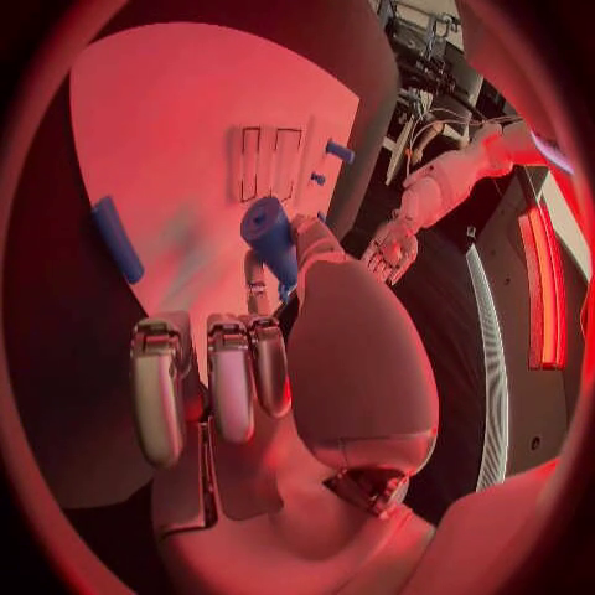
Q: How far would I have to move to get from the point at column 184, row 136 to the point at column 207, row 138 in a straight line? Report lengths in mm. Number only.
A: 19
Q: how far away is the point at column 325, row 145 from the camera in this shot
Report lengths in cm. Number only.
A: 21.0
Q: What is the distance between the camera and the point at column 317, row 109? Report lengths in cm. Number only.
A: 15.8
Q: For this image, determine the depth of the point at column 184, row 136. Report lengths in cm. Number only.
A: 7.7
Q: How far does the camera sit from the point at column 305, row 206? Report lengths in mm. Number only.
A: 264
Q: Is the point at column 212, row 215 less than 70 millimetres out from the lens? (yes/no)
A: No
